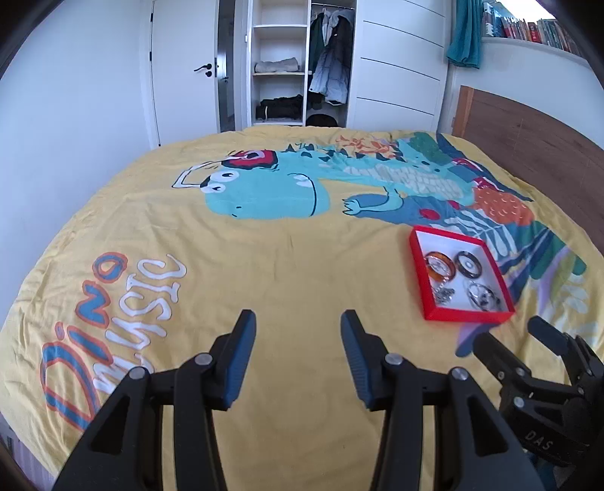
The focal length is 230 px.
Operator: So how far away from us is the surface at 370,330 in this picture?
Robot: 31 cm
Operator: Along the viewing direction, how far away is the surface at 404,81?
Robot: 113 cm
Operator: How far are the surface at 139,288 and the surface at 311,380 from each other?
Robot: 31 cm
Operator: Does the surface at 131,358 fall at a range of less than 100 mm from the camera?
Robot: No
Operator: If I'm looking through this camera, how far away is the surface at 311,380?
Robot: 25 cm
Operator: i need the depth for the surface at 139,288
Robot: 33 cm
